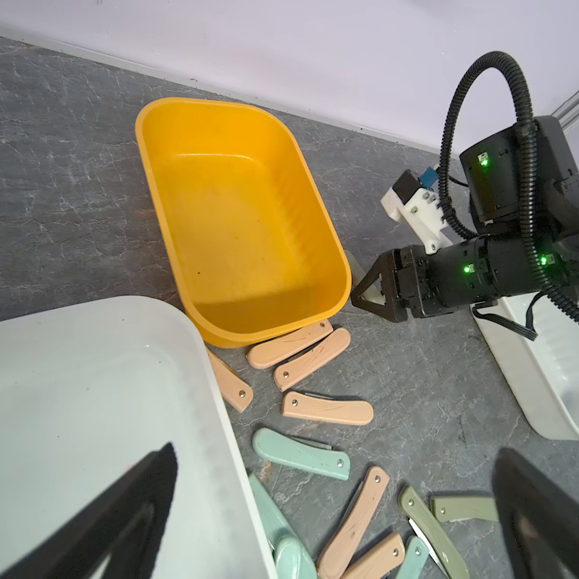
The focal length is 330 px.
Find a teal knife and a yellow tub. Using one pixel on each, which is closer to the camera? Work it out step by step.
Teal knife: pixel (305, 455), depth ≈ 29.9 cm
Yellow tub: pixel (260, 266), depth ≈ 36.3 cm
Compare the depths: 29.9 < 36.3
Closer to the camera: teal knife
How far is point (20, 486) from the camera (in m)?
0.217
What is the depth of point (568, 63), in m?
0.583
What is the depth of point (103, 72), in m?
0.379
